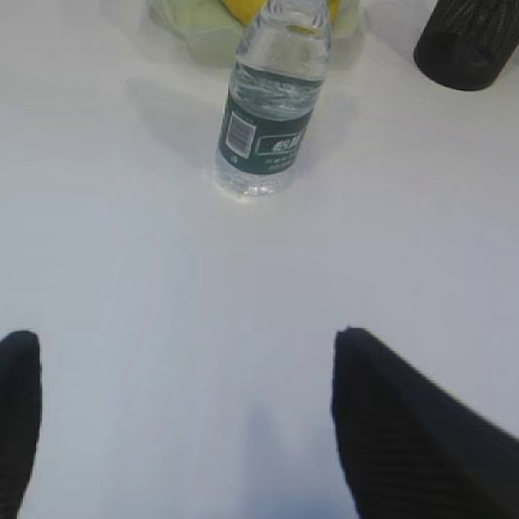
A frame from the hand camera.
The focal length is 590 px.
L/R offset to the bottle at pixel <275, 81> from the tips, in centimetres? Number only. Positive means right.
6
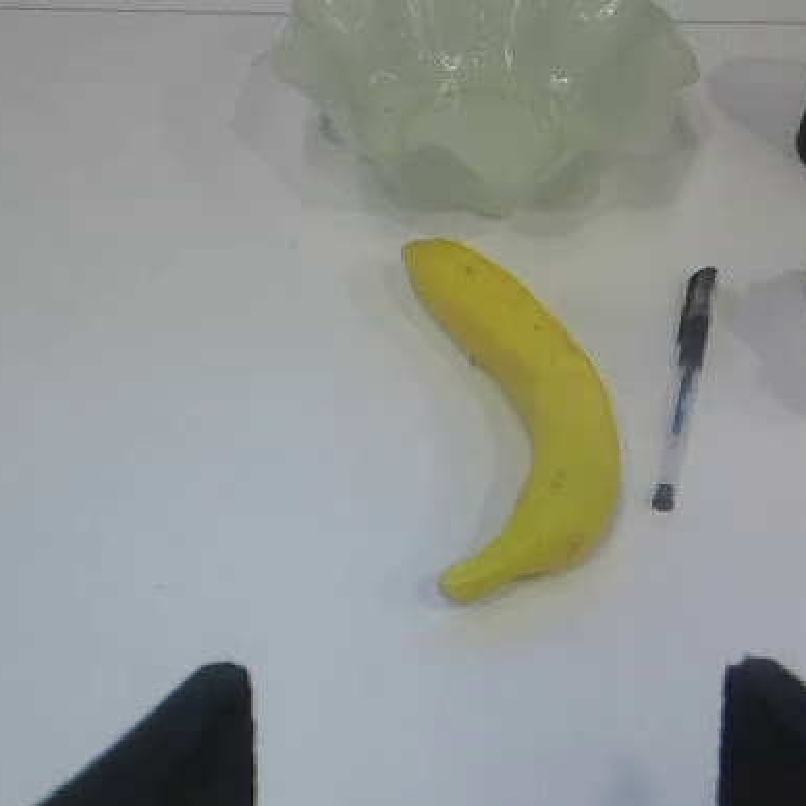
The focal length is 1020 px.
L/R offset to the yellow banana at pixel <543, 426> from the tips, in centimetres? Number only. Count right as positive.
3
